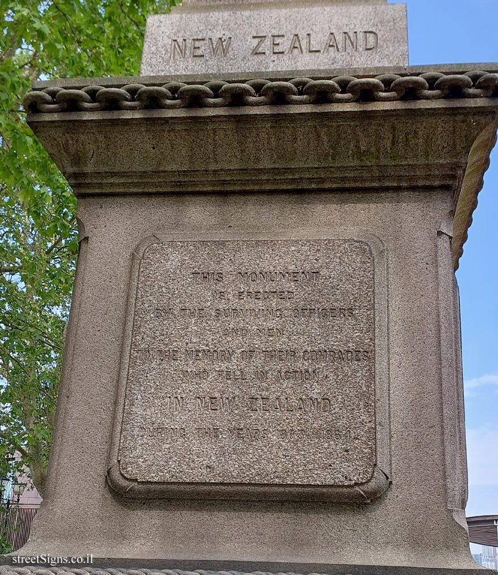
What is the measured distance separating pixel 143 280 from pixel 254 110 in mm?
1062

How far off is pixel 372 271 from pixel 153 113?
142 cm

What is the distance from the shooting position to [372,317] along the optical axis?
352 cm

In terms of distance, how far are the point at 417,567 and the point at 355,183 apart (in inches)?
75.9

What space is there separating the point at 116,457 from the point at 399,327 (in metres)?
1.51

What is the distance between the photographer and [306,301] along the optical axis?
3588 millimetres

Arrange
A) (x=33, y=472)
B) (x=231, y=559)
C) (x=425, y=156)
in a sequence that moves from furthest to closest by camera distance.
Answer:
1. (x=33, y=472)
2. (x=425, y=156)
3. (x=231, y=559)

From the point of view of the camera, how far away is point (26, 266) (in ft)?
41.8

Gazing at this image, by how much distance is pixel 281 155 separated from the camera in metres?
3.82

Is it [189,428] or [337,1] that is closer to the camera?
[189,428]

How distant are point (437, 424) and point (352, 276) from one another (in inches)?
33.1

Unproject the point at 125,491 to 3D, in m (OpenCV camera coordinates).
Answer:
(-0.57, 0.95, 3.31)

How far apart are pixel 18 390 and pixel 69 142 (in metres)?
11.9

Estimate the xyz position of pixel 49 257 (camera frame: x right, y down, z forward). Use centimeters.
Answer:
(-398, -59, 1420)

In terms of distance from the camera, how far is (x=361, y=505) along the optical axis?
125 inches

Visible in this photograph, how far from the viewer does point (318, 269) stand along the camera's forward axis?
3658mm

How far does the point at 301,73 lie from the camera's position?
148 inches

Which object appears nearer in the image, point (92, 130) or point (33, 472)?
point (92, 130)

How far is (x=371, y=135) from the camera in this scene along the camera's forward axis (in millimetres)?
3697

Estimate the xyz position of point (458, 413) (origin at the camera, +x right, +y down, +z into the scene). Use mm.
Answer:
(1047, 628, 3559)

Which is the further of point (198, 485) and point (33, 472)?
point (33, 472)

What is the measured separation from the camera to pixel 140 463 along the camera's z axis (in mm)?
3348

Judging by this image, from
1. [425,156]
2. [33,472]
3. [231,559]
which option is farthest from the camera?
[33,472]
